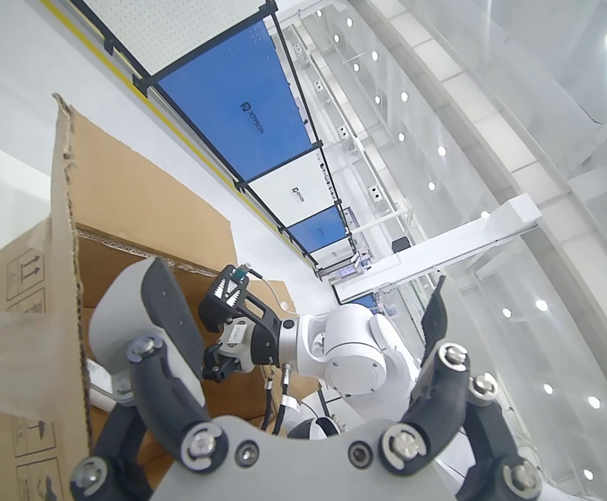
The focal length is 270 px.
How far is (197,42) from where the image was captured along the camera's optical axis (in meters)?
1.942

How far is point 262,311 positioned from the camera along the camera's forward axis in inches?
13.76

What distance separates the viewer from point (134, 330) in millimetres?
77

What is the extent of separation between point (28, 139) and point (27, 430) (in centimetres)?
140.1

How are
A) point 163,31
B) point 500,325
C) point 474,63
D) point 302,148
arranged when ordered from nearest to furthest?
1. point 163,31
2. point 302,148
3. point 474,63
4. point 500,325

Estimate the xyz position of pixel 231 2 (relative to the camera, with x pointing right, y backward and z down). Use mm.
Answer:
(-492, -1803, -1673)

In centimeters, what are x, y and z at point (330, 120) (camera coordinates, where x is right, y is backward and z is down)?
(67.4, -687.3, -327.3)

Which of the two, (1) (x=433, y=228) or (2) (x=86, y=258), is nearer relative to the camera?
(2) (x=86, y=258)

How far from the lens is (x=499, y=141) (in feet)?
15.398

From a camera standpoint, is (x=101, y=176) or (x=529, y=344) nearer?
(x=101, y=176)

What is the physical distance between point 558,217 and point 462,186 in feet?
6.291

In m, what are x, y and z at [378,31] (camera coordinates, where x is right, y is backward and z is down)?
(1.665, -6.058, -4.928)

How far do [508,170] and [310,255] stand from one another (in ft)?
12.434

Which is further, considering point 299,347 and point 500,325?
point 500,325

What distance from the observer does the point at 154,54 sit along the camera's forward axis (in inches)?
75.12

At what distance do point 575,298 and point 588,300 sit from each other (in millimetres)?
215

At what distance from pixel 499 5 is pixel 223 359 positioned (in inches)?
252.52

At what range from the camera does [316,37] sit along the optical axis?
729.7 centimetres

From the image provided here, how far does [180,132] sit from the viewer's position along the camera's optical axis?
2387 millimetres

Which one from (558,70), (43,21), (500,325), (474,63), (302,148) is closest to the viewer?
(43,21)

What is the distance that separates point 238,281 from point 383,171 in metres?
7.567

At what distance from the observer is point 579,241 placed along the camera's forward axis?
159.86 inches

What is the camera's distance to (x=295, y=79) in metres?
2.466
